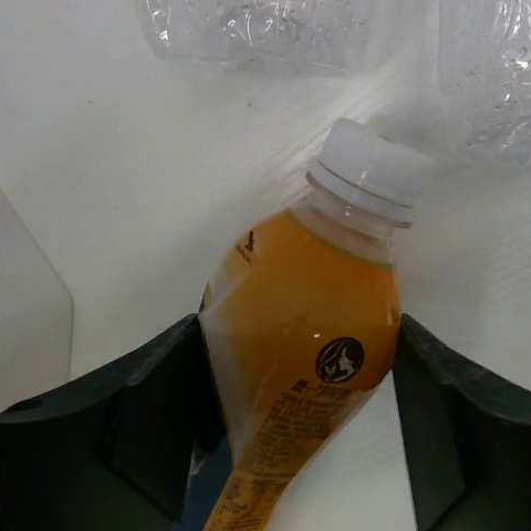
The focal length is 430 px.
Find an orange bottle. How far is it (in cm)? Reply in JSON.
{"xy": [305, 366], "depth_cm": 10.6}
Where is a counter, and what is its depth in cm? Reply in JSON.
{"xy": [73, 133], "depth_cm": 17.2}
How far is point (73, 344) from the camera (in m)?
0.206
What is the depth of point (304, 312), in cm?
10.4
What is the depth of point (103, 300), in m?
0.194
